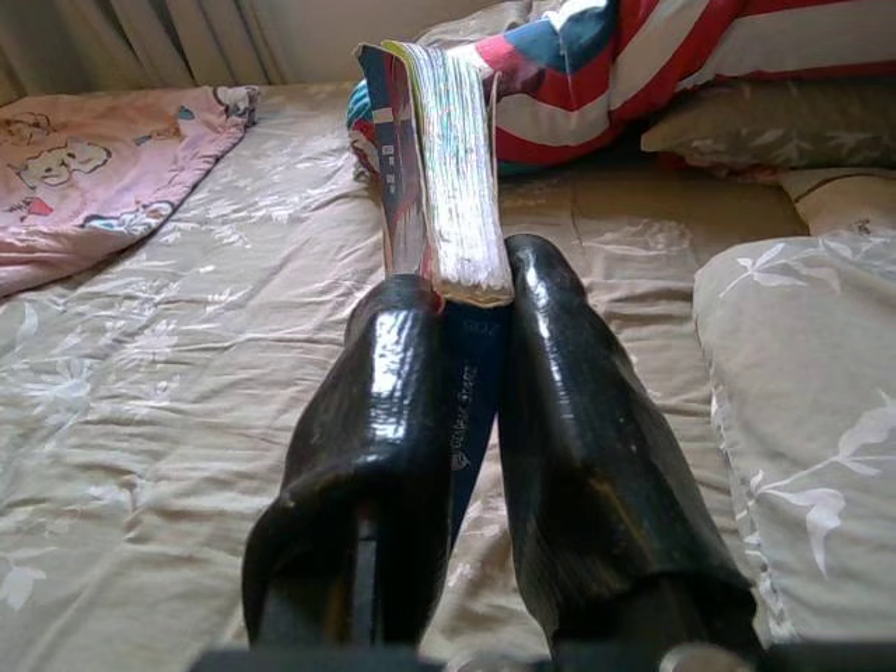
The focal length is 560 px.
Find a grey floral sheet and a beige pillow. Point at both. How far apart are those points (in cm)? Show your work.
Grey floral sheet: at (160, 371), depth ≈ 65.8 cm
Beige pillow: at (738, 125), depth ≈ 73.5 cm
Offset across the image ≈ 79.6 cm
Depth offset = 73.5 − 65.8 = 7.7 cm
Distance = √(offset across the image² + depth offset²) = √(79.6² + 7.7²) = 80.0 cm
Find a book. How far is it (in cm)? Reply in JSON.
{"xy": [430, 98], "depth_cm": 11.1}
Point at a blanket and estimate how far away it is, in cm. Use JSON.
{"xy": [98, 167], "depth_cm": 108.6}
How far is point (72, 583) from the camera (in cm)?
46.3
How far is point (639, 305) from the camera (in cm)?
64.6
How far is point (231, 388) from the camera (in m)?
0.626
